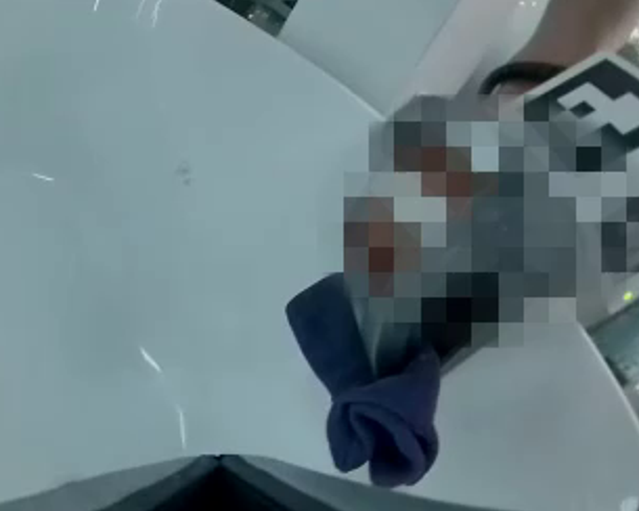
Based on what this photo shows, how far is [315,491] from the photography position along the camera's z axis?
72 millimetres

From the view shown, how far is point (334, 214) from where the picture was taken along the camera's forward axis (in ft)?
1.078

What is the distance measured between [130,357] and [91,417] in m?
0.100

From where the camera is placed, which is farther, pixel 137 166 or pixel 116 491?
pixel 137 166

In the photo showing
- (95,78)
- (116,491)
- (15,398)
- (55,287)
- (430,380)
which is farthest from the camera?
(95,78)

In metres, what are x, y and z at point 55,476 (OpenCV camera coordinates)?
(-0.276, 0.242, 0.209)

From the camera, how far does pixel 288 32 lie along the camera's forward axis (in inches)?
16.69

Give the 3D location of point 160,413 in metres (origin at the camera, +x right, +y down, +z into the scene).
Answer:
(-0.193, 0.200, 0.327)

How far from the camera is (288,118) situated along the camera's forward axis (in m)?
0.355

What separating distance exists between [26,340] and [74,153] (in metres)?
0.375

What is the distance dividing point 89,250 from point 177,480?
0.491 m

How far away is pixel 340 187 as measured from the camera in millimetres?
328

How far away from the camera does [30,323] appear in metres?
0.300

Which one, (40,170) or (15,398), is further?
(40,170)

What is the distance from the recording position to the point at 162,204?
0.415 meters

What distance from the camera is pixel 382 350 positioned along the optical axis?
187 millimetres

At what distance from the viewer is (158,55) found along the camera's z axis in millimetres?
430

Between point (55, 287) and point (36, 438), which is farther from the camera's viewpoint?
point (55, 287)

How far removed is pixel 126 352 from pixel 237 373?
166 mm

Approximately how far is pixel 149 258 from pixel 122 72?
344mm

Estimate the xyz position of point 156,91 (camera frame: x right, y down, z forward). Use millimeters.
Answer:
(-235, -268, 429)

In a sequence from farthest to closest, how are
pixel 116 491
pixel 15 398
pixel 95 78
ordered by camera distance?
pixel 95 78 > pixel 15 398 > pixel 116 491

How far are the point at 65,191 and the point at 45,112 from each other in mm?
180
